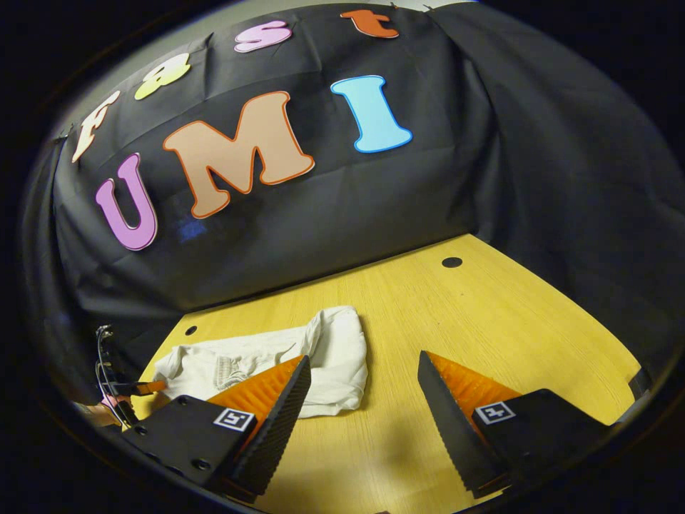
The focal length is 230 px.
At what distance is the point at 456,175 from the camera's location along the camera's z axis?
0.56 meters

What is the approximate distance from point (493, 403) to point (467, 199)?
0.67 m

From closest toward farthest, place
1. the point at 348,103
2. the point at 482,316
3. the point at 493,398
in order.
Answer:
the point at 493,398, the point at 482,316, the point at 348,103

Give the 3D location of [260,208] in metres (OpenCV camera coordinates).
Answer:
(-0.212, -0.143, 0.553)

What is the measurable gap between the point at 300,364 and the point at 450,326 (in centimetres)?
32.2

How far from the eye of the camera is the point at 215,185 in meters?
0.50

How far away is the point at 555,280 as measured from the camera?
57.1cm

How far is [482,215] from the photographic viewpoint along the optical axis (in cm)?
62.8

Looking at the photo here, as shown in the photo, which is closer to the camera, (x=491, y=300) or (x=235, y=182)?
(x=491, y=300)

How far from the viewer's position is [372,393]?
0.29 meters

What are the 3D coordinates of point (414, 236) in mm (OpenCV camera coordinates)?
(204, -67, 628)

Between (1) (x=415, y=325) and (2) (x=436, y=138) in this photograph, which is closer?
(1) (x=415, y=325)

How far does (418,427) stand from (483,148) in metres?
0.79

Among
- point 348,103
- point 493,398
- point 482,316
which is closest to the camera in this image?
point 493,398

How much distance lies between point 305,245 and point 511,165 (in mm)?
743

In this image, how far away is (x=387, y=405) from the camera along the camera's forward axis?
0.850ft

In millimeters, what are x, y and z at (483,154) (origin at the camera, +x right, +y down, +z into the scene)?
(423, -363, 537)

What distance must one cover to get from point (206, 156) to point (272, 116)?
8.00 inches

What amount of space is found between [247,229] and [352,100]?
47.4cm

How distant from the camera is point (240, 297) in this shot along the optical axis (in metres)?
0.68

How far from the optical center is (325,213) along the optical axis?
579 mm

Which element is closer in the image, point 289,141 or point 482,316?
point 482,316

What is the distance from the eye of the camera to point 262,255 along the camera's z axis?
1.999 feet
